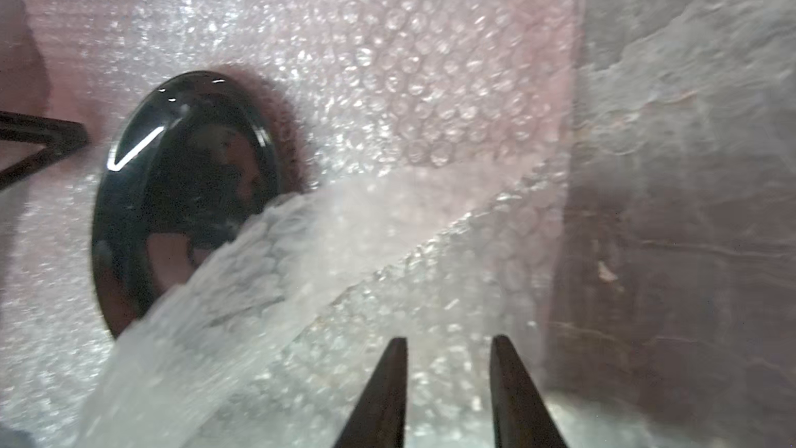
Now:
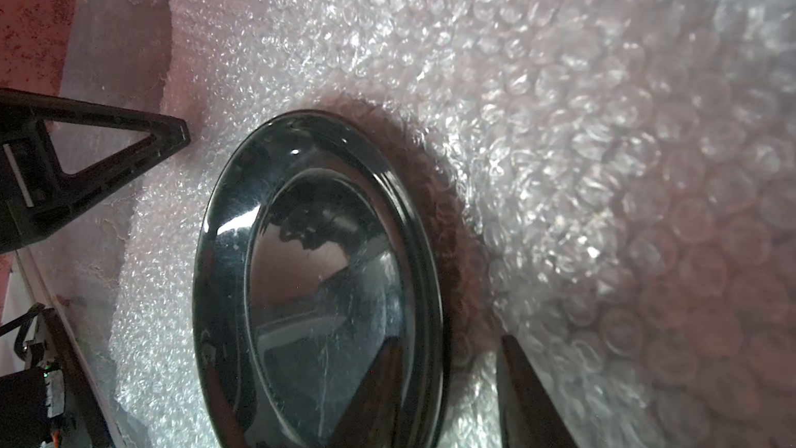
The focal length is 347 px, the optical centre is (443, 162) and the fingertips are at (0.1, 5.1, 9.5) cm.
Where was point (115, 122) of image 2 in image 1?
[11, 137]
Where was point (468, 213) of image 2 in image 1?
[295, 111]
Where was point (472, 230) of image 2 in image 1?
[299, 117]
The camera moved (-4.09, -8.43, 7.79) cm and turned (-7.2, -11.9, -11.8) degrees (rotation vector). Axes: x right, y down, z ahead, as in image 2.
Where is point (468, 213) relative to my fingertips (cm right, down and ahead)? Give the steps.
In image 1: (295, 111)
Lens distortion: small
With the camera's turn undone = (295, 111) rotated by (7.2, 11.9, 11.8) degrees = (388, 49)
Shift in y = 49 − 213 = -164 px
Pixels from centre = 49 − 162 = -113 px
Depth = (focal length × move down − pixels from centre × move ahead) ÷ shift = (347 × (-8.43) − (-113) × 7.79) ÷ (-164) = (-2925.21 − (-880.27)) ÷ (-164) = -2044.94 ÷ (-164) = 12.5 cm
Right of the camera = (x − centre x) × depth ÷ focal length = (468 − 443) × 12.5 ÷ 347 = 0.9 cm
Down from the camera = (y − centre y) × depth ÷ focal length = (213 − 162) × 12.5 ÷ 347 = 1.8 cm
Offset = (right, down, depth) − fingertips = (0.9, 1.8, 12.5) − (0.1, 5.1, 9.5) = (0.8, -3.3, 3.0) cm
Between the fingers? no
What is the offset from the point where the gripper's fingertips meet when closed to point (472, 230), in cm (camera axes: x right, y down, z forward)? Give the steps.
In image 1: (299, 117)
Lens distortion: small
With the camera's turn undone = (299, 117) rotated by (7.2, 11.9, 11.8) degrees = (391, 55)
Shift in y = 55 − 230 = -175 px
Pixels from centre = 55 − 162 = -107 px
Depth = (focal length × move down − pixels from centre × move ahead) ÷ shift = (347 × (-8.43) − (-107) × 7.79) ÷ (-175) = (-2925.21 − (-833.53)) ÷ (-175) = -2091.68 ÷ (-175) = 12.0 cm
Right of the camera ≈ 1.0 cm
Down from the camera ≈ 2.2 cm
Offset = (right, down, depth) − fingertips = (1.0, 2.2, 12.0) − (0.1, 5.1, 9.5) = (0.9, -2.9, 2.5) cm
Between the fingers? no
